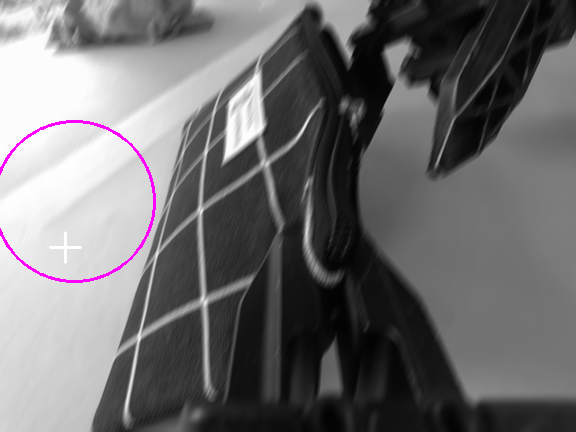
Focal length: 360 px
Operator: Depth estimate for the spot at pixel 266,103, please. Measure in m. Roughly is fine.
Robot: 0.16 m
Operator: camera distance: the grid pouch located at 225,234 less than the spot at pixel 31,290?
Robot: yes
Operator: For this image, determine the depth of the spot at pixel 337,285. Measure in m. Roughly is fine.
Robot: 0.07 m
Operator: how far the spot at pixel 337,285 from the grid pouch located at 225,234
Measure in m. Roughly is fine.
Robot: 0.07 m
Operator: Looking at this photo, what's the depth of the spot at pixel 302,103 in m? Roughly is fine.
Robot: 0.13 m
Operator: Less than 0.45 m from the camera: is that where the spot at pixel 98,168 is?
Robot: yes
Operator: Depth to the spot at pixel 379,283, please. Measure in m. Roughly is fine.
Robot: 0.07 m
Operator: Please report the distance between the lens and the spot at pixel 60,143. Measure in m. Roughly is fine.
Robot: 0.25 m
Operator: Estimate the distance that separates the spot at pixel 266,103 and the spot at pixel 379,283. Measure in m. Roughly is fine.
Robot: 0.12 m
